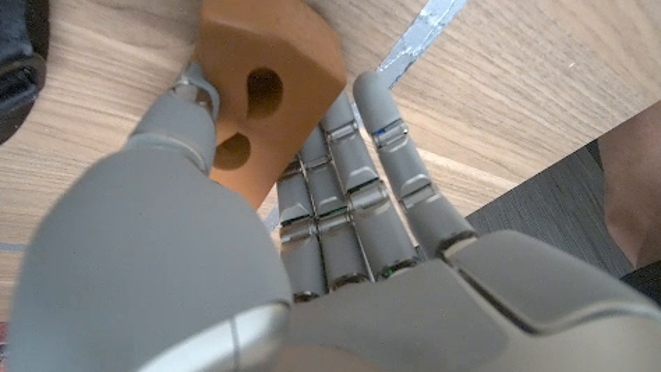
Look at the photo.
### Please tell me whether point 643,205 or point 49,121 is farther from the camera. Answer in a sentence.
It would be point 643,205.

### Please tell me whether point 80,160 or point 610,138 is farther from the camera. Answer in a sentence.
It would be point 610,138.

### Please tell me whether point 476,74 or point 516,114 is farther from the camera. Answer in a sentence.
It would be point 516,114.

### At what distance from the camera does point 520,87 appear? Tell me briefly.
229 mm.

